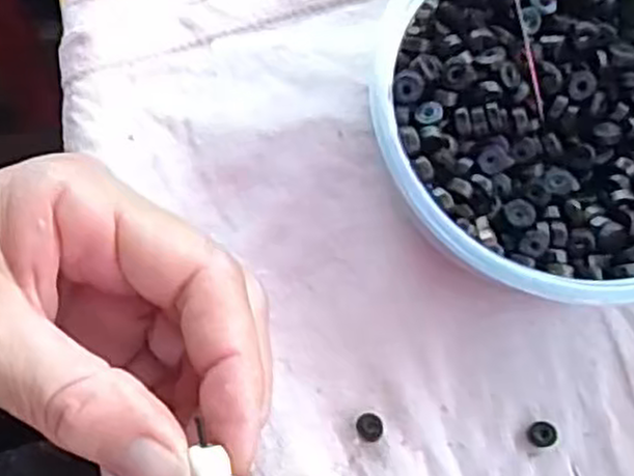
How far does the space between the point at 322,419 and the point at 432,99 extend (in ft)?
0.312

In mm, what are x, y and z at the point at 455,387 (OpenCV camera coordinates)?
(41, 45, 232)

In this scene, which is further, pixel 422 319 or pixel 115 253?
pixel 422 319

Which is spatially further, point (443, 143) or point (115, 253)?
point (443, 143)

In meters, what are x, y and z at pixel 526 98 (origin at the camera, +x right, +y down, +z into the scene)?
(0.058, -0.039, 0.223)

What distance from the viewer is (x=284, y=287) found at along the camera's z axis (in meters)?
0.232

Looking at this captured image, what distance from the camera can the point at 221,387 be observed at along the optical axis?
16.3 centimetres

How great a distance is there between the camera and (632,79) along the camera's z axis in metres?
0.227

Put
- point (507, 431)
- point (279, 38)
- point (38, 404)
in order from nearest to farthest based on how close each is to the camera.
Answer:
point (38, 404)
point (507, 431)
point (279, 38)

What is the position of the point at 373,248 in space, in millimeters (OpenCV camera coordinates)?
(17, 3, 239)

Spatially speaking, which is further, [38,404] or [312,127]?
[312,127]

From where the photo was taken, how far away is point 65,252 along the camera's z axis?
0.575ft

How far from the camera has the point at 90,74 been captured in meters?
0.239

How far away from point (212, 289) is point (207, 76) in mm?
105

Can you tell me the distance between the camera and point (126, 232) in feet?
0.568

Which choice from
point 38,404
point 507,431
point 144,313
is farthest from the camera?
point 507,431

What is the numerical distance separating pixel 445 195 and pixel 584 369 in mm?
76

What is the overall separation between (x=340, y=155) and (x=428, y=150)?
4.5cm

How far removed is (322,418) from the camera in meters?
0.222

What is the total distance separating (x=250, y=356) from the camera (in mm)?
168

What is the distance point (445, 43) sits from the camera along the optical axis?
0.718ft

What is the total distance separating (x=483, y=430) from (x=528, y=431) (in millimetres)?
13

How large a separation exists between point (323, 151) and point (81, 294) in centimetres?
9.3
